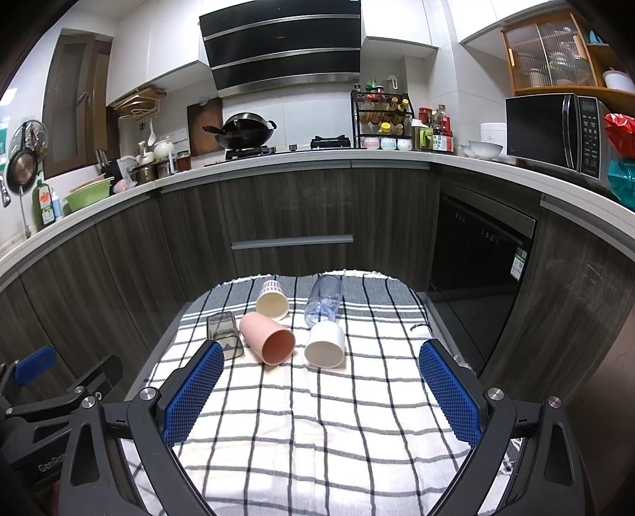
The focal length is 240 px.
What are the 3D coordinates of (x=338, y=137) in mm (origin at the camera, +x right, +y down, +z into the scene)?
(92, -699, 1130)

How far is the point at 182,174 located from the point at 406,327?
3.646 ft

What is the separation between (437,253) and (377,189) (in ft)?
1.358

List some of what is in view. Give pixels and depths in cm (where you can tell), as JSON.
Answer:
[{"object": "cloth", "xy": [318, 417], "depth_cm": 32.0}, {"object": "smoky square glass", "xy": [224, 337]}, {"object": "white cup", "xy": [326, 343], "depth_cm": 38.7}, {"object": "clear bluish cup", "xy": [324, 304]}, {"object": "pink cup", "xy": [268, 337]}]

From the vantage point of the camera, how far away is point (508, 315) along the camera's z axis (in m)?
0.547

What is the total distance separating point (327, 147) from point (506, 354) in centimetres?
116.7

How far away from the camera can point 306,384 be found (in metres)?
0.381

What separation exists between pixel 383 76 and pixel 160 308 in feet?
6.142

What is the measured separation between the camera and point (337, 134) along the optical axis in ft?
4.545

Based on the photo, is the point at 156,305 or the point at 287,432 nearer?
the point at 287,432

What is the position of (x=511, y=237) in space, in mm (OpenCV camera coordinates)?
(532, -99, 526)

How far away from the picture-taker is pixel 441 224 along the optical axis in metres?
0.999

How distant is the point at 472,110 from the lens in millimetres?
840

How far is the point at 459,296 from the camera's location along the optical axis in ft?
2.854

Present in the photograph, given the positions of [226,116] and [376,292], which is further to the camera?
[226,116]

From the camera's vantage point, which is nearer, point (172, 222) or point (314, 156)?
point (314, 156)

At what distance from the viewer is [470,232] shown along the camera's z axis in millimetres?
752

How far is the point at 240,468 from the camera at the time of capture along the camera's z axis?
24.0cm
